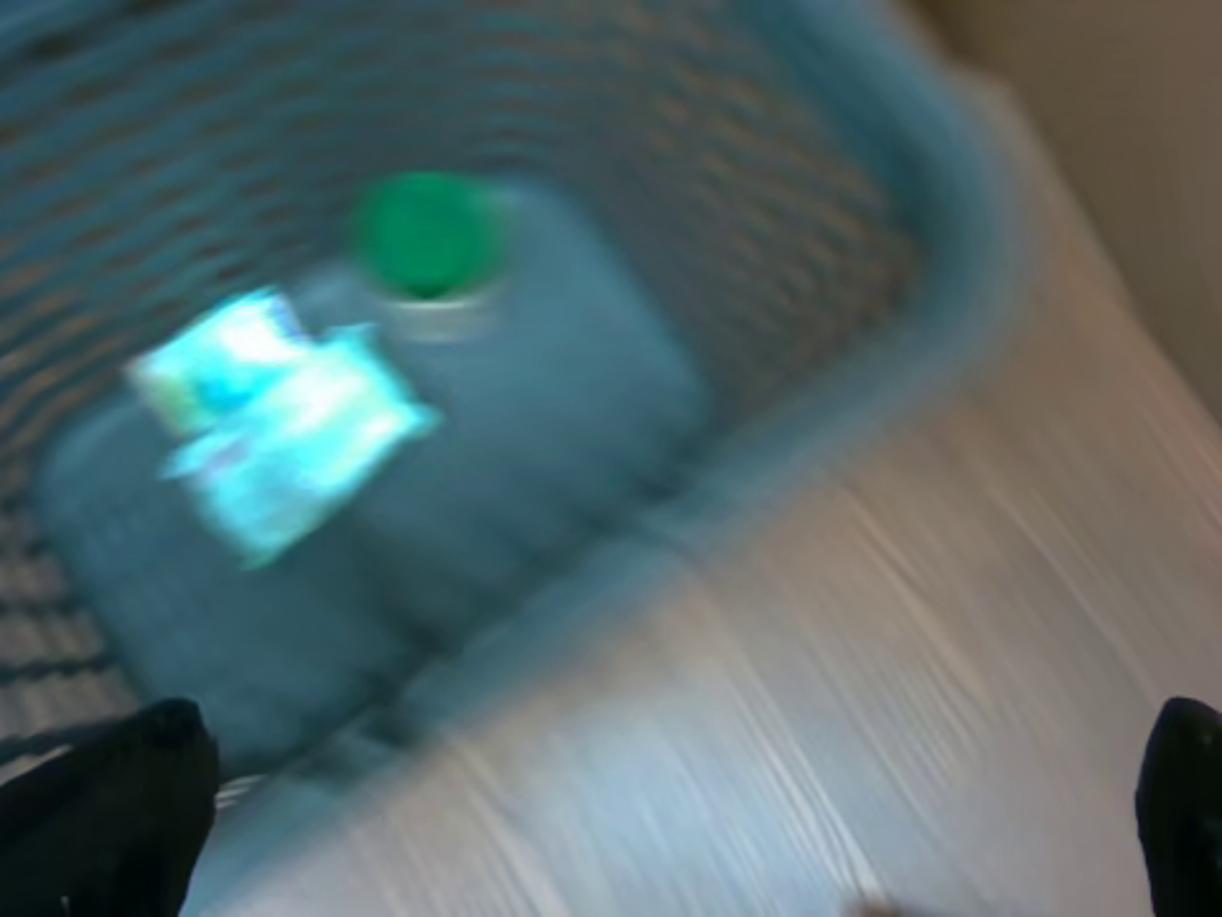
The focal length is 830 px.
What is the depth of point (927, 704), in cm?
50.9
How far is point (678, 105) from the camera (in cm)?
36.8
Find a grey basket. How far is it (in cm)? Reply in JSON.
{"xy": [98, 161], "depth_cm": 34.3}
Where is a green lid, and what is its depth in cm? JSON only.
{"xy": [426, 220], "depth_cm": 42.8}
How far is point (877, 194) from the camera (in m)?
0.291
